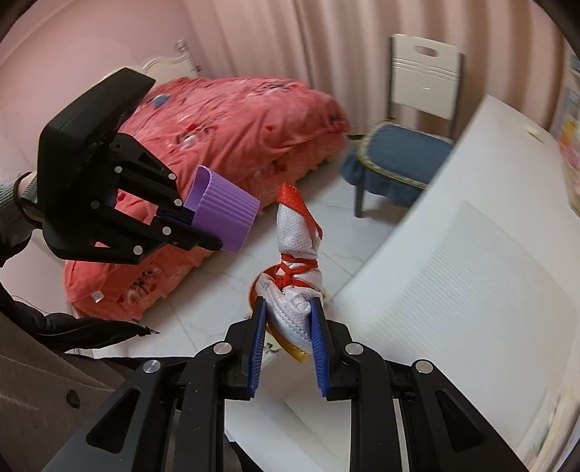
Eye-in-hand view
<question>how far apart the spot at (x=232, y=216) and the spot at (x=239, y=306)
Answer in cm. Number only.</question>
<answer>95.0</answer>
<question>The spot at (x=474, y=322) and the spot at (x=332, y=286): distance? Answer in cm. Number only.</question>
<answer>81.5</answer>
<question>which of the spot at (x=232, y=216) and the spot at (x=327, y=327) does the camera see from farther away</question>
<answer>spot at (x=232, y=216)</answer>
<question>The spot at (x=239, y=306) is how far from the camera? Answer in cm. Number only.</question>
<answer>105.4</answer>
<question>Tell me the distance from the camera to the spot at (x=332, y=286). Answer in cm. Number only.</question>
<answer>102.1</answer>
